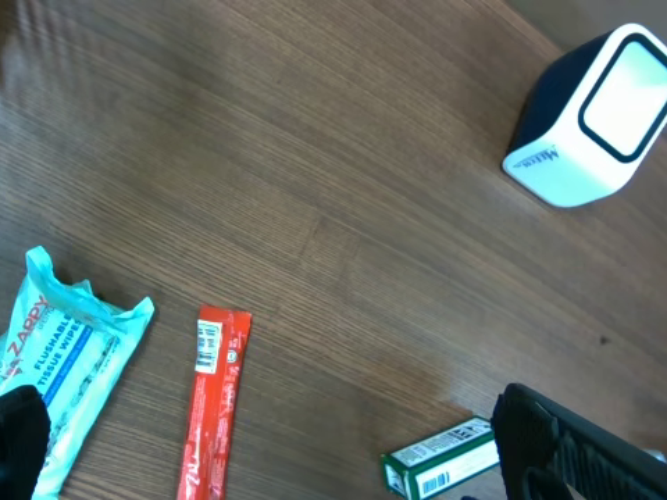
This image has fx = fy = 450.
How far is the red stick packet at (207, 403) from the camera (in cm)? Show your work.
Real size: about 2.8 cm
Edge pixels: (191, 402), (234, 407)
Size in pixels = sqrt((234 - 191)^2 + (407 - 402)^2) = 43 px
Depth = focal length * real size / size in pixels = 450 * 2.8 / 43 = 29.3 cm
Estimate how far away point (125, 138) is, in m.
0.295
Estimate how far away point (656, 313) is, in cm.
45.3
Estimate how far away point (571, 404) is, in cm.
40.3
